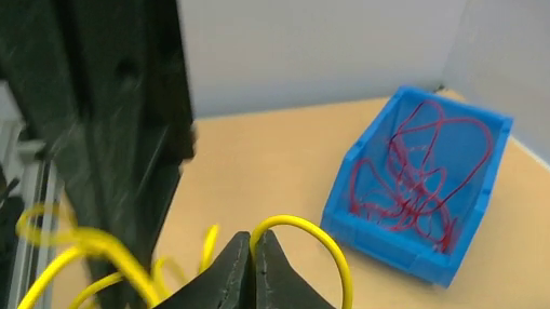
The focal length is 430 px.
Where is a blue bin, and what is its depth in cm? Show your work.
Location: (405, 251)
Endpoints: (349, 151), (486, 206)
Size in pixels = sqrt((486 - 349)^2 + (206 - 151)^2) = 148 px
True size ≈ 14.7 cm
Distance from the camera = focal length * true size / size in pixels = 430 * 14.7 / 148 = 42.7 cm
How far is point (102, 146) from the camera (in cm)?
13.9
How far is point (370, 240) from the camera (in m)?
0.464
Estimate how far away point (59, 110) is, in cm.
13.6
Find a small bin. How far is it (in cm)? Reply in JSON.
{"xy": [446, 151], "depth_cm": 59.5}
